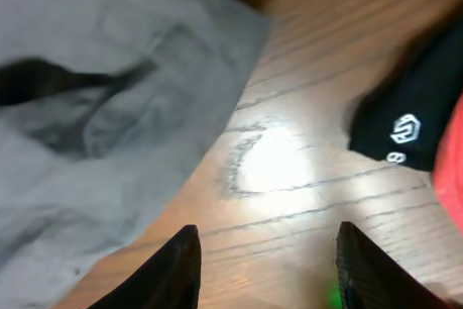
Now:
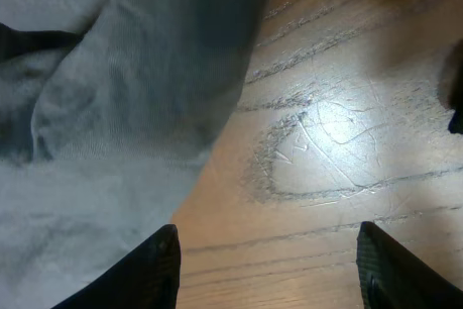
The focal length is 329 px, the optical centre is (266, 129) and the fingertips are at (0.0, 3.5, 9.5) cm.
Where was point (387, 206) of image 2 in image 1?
[313, 201]
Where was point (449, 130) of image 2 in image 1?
[348, 150]
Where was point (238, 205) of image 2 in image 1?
[208, 201]
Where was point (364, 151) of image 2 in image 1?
[298, 163]
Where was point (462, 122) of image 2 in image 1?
[354, 144]
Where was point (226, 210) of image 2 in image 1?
[199, 205]
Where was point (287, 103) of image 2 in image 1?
[250, 128]
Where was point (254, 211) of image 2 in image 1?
[219, 206]
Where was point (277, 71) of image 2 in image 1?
[245, 107]
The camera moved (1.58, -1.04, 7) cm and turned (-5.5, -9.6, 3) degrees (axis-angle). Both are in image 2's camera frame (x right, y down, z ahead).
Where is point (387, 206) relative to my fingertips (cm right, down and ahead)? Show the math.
Match in image 1: (313, 201)
Lens distortion: small
Without the rotation = (313, 201) rotated by (5.5, 9.6, -3) degrees = (373, 167)
Shift in y = 167 − 206 = -39 px
Pixels from centre = 167 − 129 = 38 px
Depth = (focal length × move down − pixels from centre × move ahead) ÷ shift = (329 × (-1.04) − 38 × 7) ÷ (-39) = (-342.16 − 266) ÷ (-39) = -608.16 ÷ (-39) = 15.6 cm
Right of the camera = (x − centre x) × depth ÷ focal length = (387 − 266) × 15.6 ÷ 329 = 5.7 cm
Down from the camera = (y − centre y) × depth ÷ focal length = (206 − 129) × 15.6 ÷ 329 = 3.7 cm
Offset = (right, down, depth) − fingertips = (5.7, 3.7, 15.6) − (0.0, 3.5, 9.5) = (5.7, 0.2, 6.1) cm
Is that point where the fingertips would close? no
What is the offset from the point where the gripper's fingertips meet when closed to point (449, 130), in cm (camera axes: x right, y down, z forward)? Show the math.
Match in image 1: (348, 150)
Lens distortion: small
Without the rotation = (348, 150) rotated by (5.5, 9.6, -3) degrees = (410, 113)
Shift in x = 410 − 449 = -39 px
Pixels from centre = 410 − 266 = 144 px
Depth = (focal length × move right − pixels from centre × move ahead) ÷ shift = (329 × 1.58 − 144 × 7) ÷ (-39) = (519.82 − 1008) ÷ (-39) = -488.18 ÷ (-39) = 12.5 cm
Right of the camera = (x − centre x) × depth ÷ focal length = (449 − 266) × 12.5 ÷ 329 = 7.0 cm
Down from the camera = (y − centre y) × depth ÷ focal length = (130 − 129) × 12.5 ÷ 329 = 0.0 cm
Offset = (right, down, depth) − fingertips = (7.0, 0.0, 12.5) − (0.0, 3.5, 9.5) = (7.0, -3.5, 3.0) cm
Is that point where the fingertips would close? no
